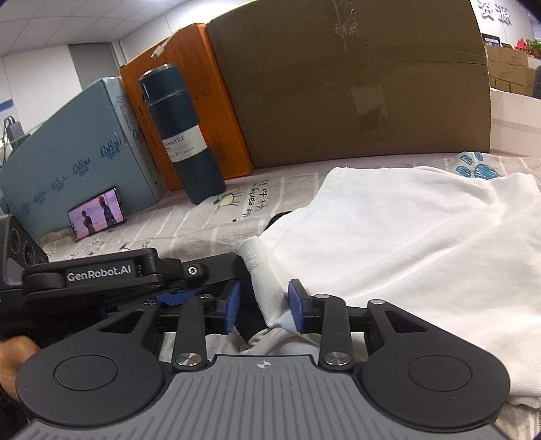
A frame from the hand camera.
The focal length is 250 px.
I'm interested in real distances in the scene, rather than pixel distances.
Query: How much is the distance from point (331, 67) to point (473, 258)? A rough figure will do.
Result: around 305 mm
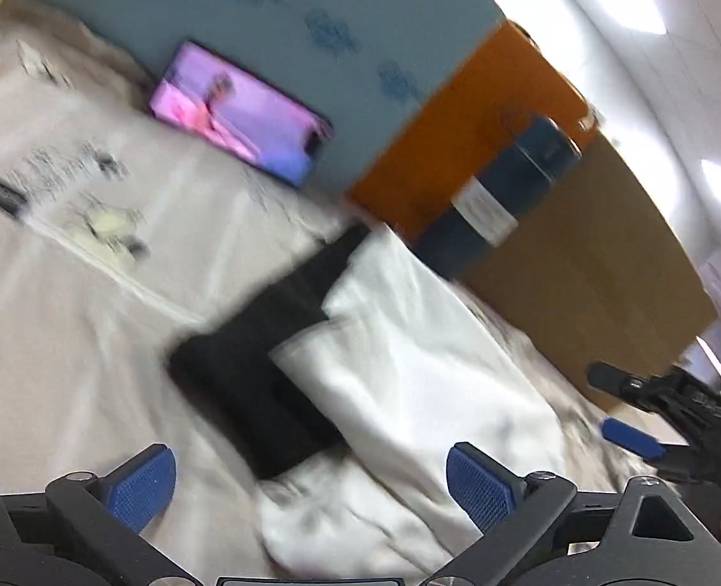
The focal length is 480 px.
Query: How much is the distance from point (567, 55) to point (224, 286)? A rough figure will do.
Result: around 4539 mm
